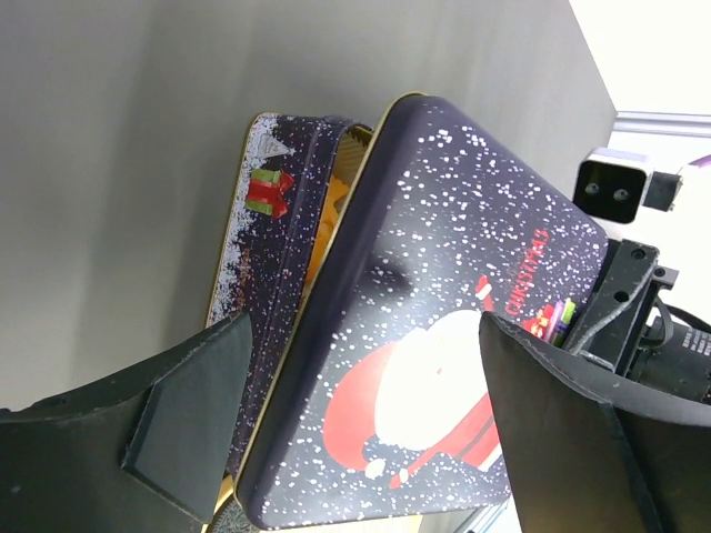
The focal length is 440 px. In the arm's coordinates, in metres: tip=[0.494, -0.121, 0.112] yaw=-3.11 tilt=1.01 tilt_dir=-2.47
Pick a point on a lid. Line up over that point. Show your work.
Lid: pixel (444, 334)
Where the gripper would land: (363, 323)
Offset right in the image ≈ 0.036 m
Offset up in the image ≈ -0.015 m
Image right, in the arm's axes = (cos(yaw), sin(yaw)) = (cos(-3.11), sin(-3.11)) = (-1.000, -0.032)
Image up, in the arm's axes = (-sin(yaw), cos(yaw)) = (0.032, -1.000)
Move = offset right × image right + offset up × image up = 0.036 × (-1.000, -0.032) + (-0.015) × (0.032, -1.000) = (-0.036, 0.014) m
Target = tip + move = (0.494, -0.121) + (-0.036, 0.014) = (0.458, -0.107) m
Distance to move = √((-0.036)² + 0.014²) = 0.039 m
Lined up already (within 0.02 m)? 0.039 ≥ 0.02, so no
